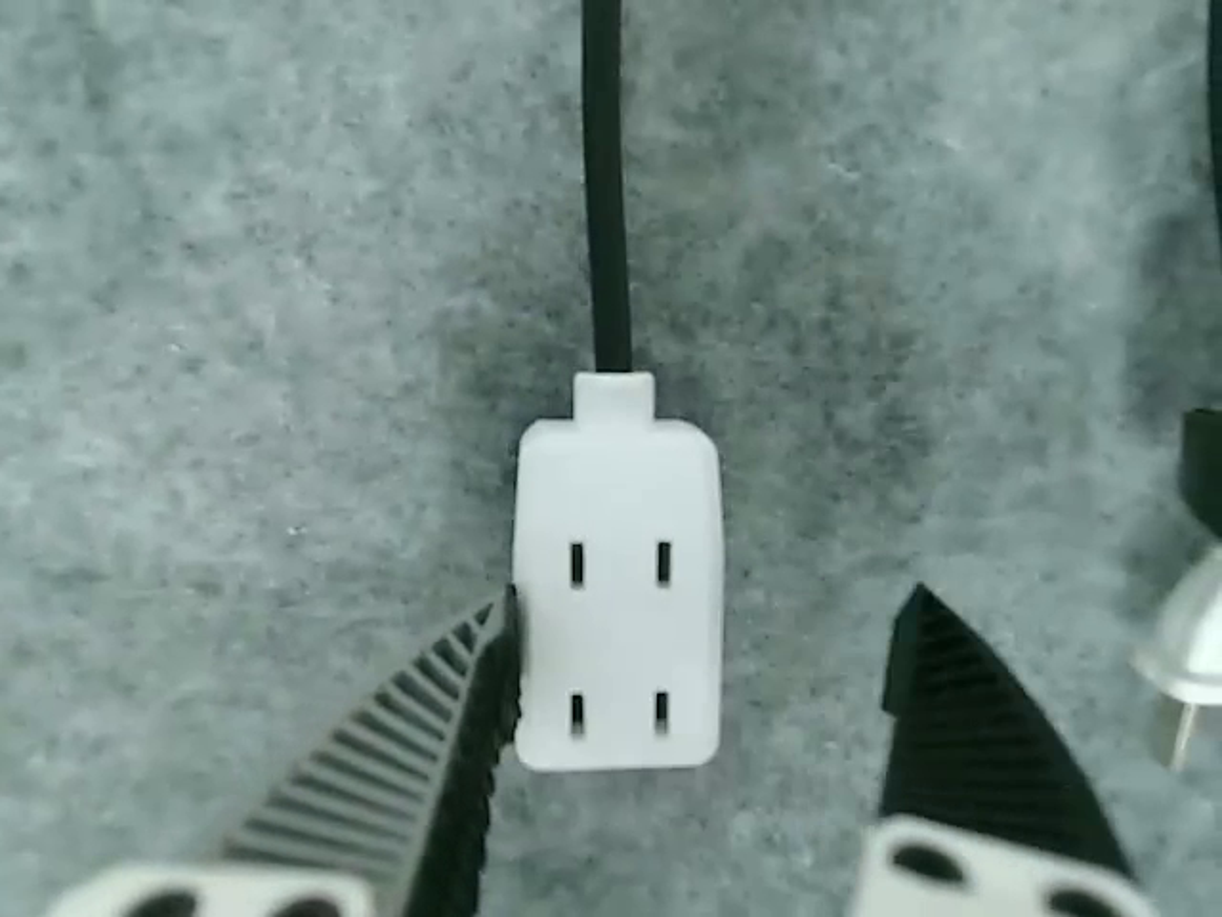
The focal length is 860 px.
the white rectangular two-socket outlet block width (m) = 0.030
distance from camera to the white rectangular two-socket outlet block (m) = 0.120
the white rectangular two-socket outlet block len (m) = 0.056
